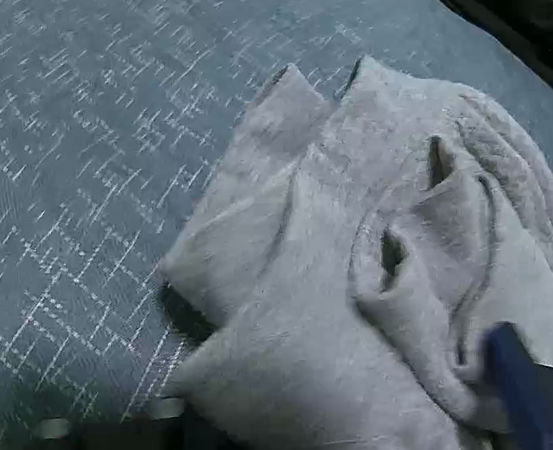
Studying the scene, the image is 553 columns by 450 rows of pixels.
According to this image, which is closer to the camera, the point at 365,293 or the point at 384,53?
the point at 365,293

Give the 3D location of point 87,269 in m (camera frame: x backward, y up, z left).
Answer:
(-0.112, -0.013, 0.057)

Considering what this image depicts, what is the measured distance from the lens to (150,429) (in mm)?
76

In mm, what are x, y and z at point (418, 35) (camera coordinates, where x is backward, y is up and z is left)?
(-312, 164, -116)

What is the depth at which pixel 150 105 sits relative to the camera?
0.153 m

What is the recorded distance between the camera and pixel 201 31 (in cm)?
19.1

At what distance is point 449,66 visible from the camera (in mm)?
301

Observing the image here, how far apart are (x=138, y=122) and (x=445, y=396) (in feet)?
0.454

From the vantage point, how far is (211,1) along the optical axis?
0.211 metres

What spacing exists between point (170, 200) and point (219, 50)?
0.092 m

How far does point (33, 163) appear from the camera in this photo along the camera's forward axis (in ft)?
0.391

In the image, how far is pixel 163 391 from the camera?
0.101 meters

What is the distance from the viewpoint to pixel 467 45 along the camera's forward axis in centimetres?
36.0

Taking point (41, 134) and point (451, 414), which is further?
point (41, 134)

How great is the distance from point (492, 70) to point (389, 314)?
1.164 feet

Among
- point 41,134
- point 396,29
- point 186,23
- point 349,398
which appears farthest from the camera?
point 396,29

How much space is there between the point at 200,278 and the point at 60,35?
128 millimetres

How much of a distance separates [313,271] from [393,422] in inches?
1.79

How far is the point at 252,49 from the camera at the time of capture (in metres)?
0.202

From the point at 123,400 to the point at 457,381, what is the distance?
0.092 metres

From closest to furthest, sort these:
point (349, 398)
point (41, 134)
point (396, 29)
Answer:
point (349, 398)
point (41, 134)
point (396, 29)

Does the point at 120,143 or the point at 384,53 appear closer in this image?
the point at 120,143

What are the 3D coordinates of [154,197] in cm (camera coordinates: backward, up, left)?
(-13.4, 0.9, 4.2)
